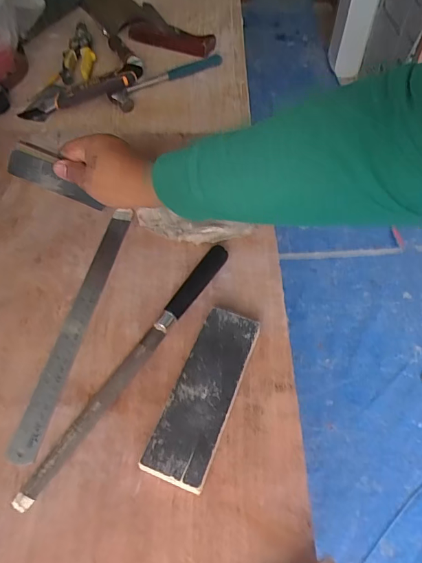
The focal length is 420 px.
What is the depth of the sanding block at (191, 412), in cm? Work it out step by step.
Edge pixels: (235, 313), (168, 482)
Real size parallel to the image plane ≈ 17.9 cm
Size in pixels = √((235 − 168)² + (482 − 313)²) = 182 px
Distance = focal length × real size ÷ size in pixels = 420 × 17.9 ÷ 182 = 41.3 cm
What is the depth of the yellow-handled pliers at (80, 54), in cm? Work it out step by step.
Edge pixels: (84, 23), (65, 85)
Real size parallel to the image plane ≈ 13.5 cm
Size in pixels = √((84 − 65)² + (85 − 23)²) = 65 px
Distance = focal length × real size ÷ size in pixels = 420 × 13.5 ÷ 65 = 87.2 cm
